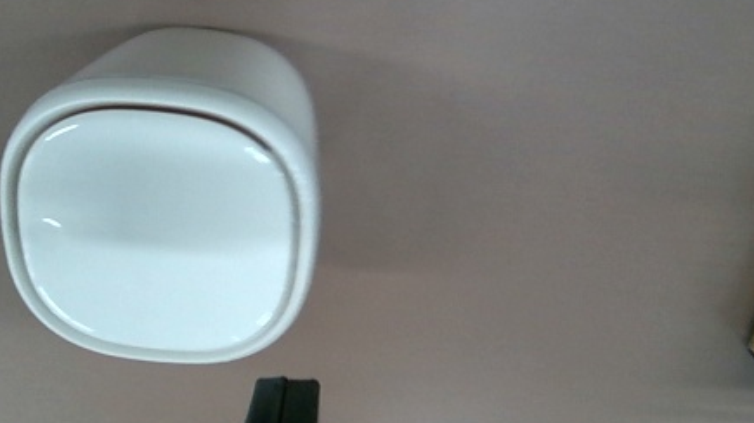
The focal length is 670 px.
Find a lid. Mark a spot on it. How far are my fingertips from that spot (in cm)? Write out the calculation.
Where the fingertips would meet: at (291, 398), depth ≈ 15.5 cm
Lid: at (158, 215), depth ≈ 26.6 cm
Ahead = object depth - fingertip depth = 26.6 - 15.5 = 11.1 cm
Right of the fingertips ≈ -6.0 cm
Down from the fingertips ≈ -3.5 cm
Total distance = √(ahead² + right² + down²) = √(11.1² + (-6.0)² + (-3.5)²) = 13.1 cm
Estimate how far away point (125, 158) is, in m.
0.26
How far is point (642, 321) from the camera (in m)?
0.47
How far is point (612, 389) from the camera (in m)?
0.50
